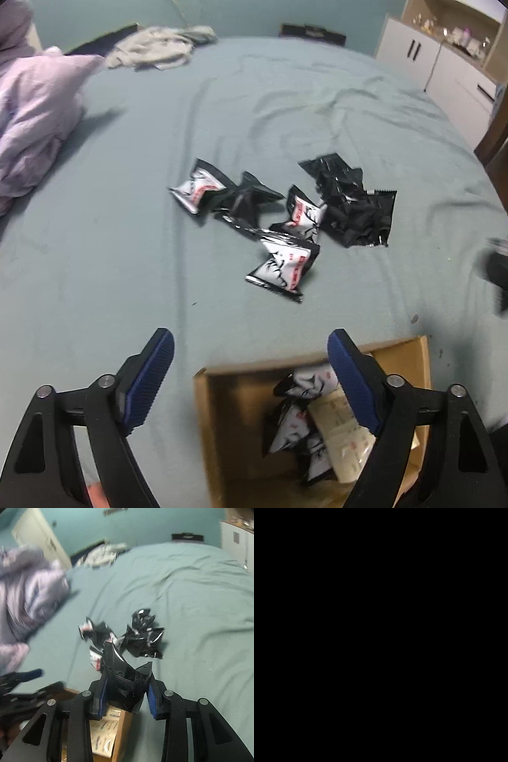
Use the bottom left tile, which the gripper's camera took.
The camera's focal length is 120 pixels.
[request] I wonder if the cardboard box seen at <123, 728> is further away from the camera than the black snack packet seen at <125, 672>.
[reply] yes
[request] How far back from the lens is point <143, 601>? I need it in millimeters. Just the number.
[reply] 353
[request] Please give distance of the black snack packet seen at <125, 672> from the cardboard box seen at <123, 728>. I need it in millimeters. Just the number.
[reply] 106
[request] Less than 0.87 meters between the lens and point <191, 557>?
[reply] yes
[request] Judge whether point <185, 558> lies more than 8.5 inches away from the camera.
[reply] yes
